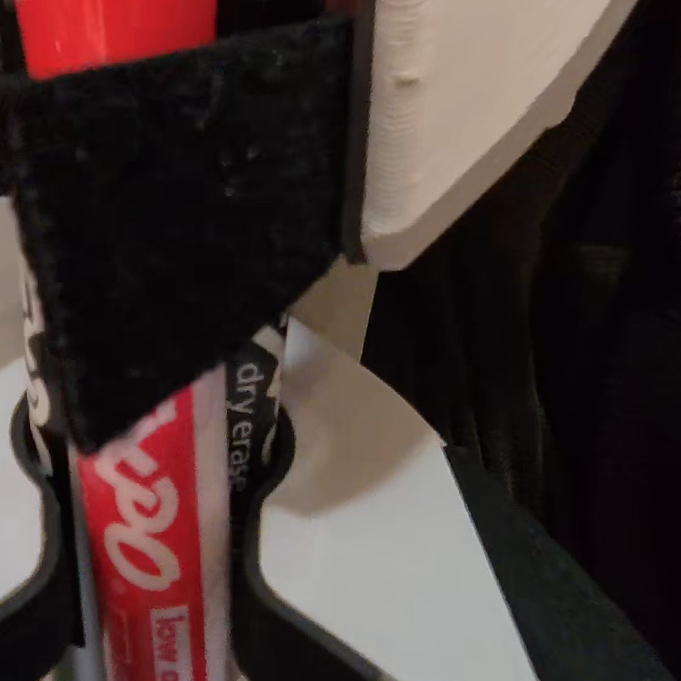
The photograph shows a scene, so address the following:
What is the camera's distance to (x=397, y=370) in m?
0.305

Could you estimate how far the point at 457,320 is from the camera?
302 mm

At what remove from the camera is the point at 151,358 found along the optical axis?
5.1 centimetres

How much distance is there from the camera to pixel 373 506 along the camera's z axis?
8.6 cm

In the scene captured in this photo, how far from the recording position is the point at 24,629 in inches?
2.50

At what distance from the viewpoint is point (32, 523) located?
2.84 inches

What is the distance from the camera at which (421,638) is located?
7.1 centimetres

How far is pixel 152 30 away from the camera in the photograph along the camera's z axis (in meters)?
0.052
